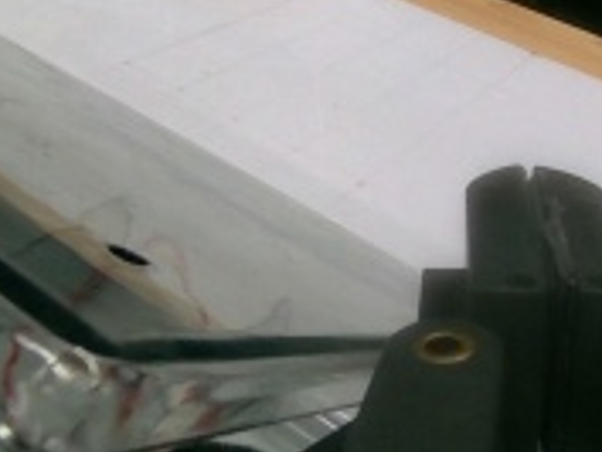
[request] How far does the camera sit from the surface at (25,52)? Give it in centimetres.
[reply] 32.7 cm.
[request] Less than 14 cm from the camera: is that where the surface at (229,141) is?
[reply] No.
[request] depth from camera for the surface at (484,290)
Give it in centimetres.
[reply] 7.8 cm.
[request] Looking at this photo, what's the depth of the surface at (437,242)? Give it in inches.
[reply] 9.7 in.
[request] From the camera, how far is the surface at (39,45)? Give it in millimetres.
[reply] 332 mm.
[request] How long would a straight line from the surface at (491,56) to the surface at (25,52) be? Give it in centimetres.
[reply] 20.5 cm.
